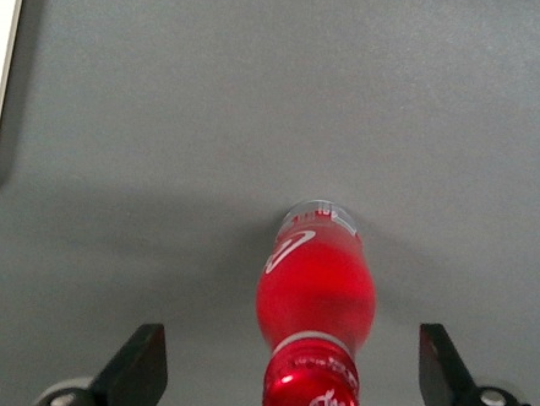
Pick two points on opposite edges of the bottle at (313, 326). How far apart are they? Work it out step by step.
Real span ≈ 4.2 cm
Edge pixels: (260, 326), (370, 326)
Span in pixels = 370 - 260 = 110 px
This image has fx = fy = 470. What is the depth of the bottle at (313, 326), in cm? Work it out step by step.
Depth = focal length × real span / span in pixels = 470 × 4.2 / 110 = 17.9 cm
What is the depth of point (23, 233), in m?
0.307
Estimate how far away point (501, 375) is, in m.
0.319
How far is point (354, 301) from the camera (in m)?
0.179
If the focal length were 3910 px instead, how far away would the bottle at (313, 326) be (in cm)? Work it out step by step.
Depth = focal length × real span / span in pixels = 3910 × 4.2 / 110 = 149.3 cm
